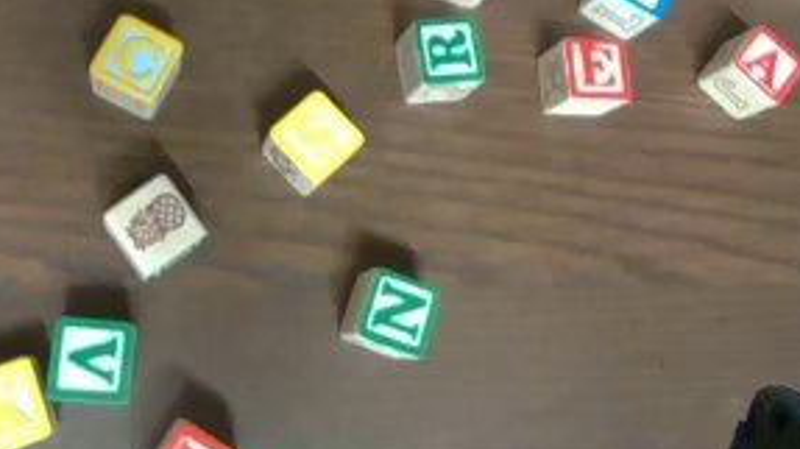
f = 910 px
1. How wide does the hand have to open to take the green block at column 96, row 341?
3.0 cm
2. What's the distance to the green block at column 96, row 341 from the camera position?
34.4 cm
